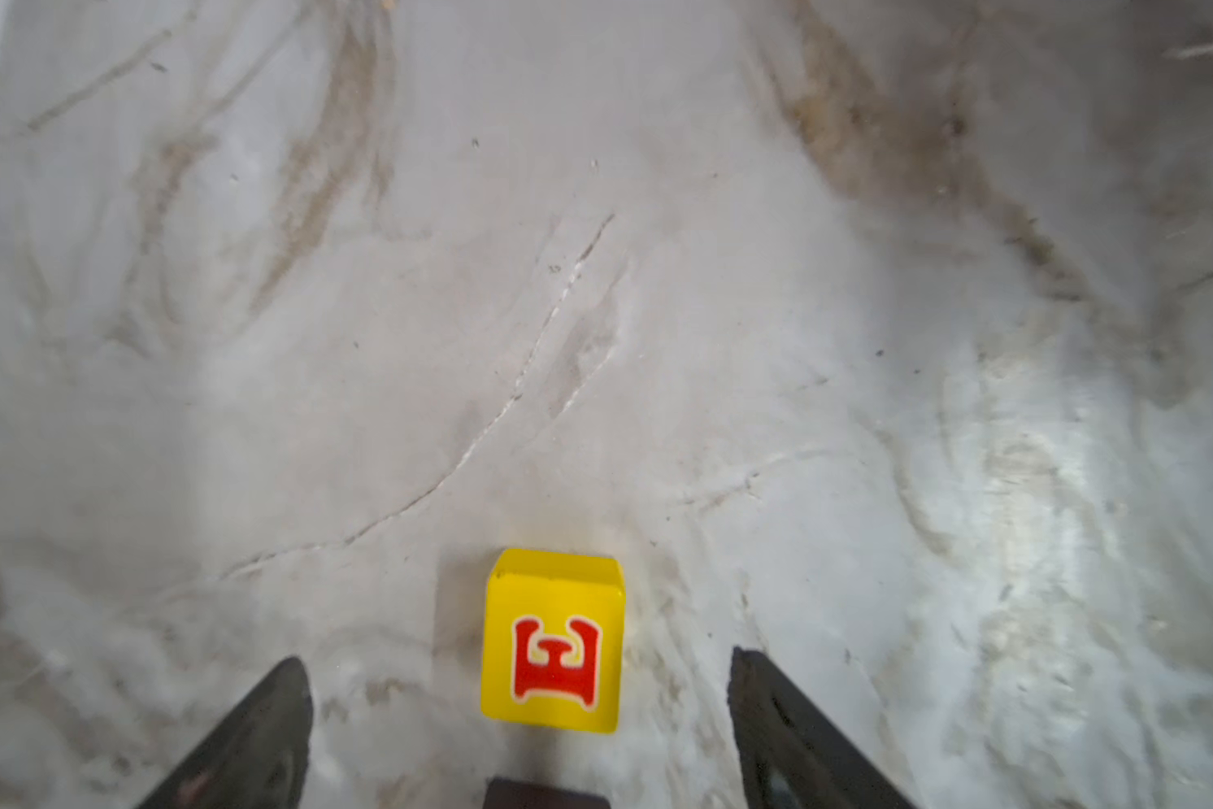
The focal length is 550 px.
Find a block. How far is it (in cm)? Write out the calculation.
Position in the image: (554, 595)
Edges: (483, 635), (622, 645)
Size in the image = √((622 − 483)² + (645 − 635)²) = 139 px
Actual size ≈ 2.8 cm
Depth = focal length × actual size / size in the image = 550 × 2.8 / 139 = 11.1 cm
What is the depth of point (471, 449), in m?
0.134
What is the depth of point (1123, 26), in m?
0.118
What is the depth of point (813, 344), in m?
0.125
